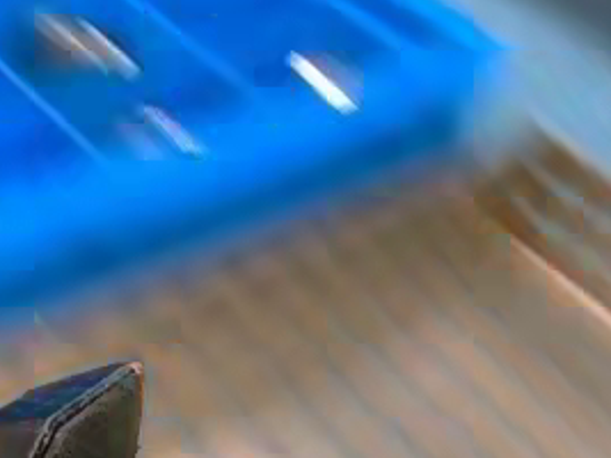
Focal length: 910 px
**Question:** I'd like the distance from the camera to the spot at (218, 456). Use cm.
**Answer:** 21.4

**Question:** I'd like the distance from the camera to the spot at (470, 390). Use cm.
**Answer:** 24.5

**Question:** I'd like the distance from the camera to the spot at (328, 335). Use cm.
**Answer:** 25.2

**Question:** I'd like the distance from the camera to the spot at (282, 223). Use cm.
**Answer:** 28.4

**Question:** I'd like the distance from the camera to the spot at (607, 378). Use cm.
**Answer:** 25.6

